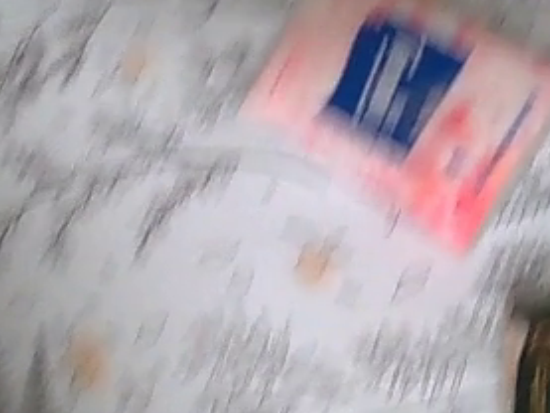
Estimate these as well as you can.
(1) How far is the point at x=231, y=398 from me, looking through this camera in centimeters? Return JSON.
Solution: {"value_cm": 22.9}
(2) Can you tell how far the point at x=362, y=147 is from the camera in centimeters? Return JSON.
Solution: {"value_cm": 20.7}
(3) From the camera, how far is the point at x=22, y=195 in centimeters? Return JSON.
Solution: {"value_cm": 25.6}
(4) What's farther from the viewpoint: the point at x=14, y=378 or the point at x=376, y=46? Return JSON.
Solution: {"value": "point at x=14, y=378"}
(5) Give me the range from the camera to the floral desk at pixel x=217, y=354. Give it in centimeters. Return JSON.
Solution: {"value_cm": 23.3}
(6) Range to the point at x=257, y=384 in centimeters? Return JSON.
Solution: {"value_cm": 22.8}
(7) How much distance separates the camera from the point at x=149, y=372 in centimeters? Return JSON.
Solution: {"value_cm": 23.6}
